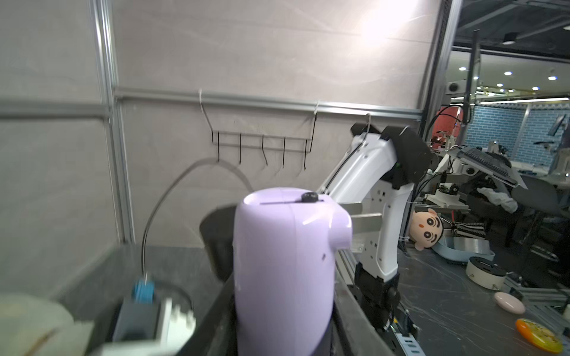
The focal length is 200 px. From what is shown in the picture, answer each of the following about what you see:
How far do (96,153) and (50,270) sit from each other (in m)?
0.307

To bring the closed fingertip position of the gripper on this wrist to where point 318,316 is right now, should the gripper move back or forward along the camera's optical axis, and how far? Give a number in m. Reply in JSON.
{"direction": "back", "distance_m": 0.028}

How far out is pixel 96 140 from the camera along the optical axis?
61.7cm

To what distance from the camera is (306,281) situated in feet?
0.211

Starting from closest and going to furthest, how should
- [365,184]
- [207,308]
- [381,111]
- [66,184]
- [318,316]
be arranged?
[318,316] → [365,184] → [207,308] → [66,184] → [381,111]

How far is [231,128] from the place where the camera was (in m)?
0.702

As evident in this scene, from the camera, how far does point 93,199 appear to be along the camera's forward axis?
61.2cm

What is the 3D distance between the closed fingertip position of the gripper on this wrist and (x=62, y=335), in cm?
45.7

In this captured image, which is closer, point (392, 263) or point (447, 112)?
point (392, 263)

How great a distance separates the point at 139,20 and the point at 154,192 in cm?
52.9

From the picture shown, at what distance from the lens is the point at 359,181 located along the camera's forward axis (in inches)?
11.81

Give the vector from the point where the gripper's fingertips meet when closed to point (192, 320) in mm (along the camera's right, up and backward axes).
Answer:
(-86, -81, -90)

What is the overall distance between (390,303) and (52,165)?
0.858 metres

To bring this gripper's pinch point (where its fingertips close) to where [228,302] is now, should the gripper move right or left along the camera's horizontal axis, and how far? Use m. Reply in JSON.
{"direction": "left", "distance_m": 0.022}

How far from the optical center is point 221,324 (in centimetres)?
7.0

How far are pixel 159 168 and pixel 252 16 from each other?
57.9 centimetres

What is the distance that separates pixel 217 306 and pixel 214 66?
28.12 inches

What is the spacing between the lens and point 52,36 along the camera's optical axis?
0.472 metres

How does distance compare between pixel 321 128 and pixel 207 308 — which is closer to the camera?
pixel 207 308

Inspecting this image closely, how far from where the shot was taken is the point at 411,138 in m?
0.323

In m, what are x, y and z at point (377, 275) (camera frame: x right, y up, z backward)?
(0.192, -0.204, -0.410)

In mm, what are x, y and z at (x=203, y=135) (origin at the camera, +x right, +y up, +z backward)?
(-287, 115, -706)

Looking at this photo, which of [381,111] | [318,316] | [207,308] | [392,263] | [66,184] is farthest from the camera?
[381,111]

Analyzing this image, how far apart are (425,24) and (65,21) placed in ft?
3.392

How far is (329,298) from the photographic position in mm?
70

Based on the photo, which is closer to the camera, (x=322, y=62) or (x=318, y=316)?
(x=318, y=316)

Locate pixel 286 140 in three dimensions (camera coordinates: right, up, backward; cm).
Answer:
(0.8, 10.0, -71.9)
